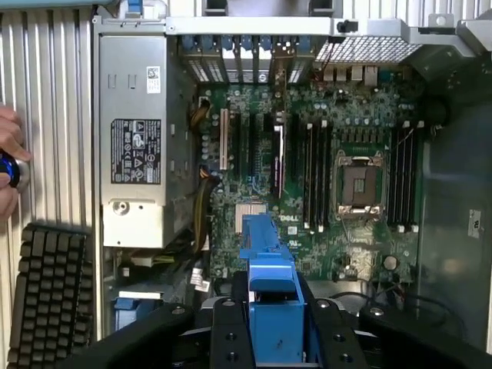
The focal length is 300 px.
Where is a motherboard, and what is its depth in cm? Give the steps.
Location: (330, 164)
Edges: (311, 82), (311, 279)
Size in the image = 279 - 82 = 197 px
Real size ~ 29.0 cm
Distance from the camera = focal length * real size / size in the image = 300 * 29.0 / 197 = 44.2 cm
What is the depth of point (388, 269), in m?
0.449
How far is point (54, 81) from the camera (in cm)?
47.2
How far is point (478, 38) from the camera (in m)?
0.284
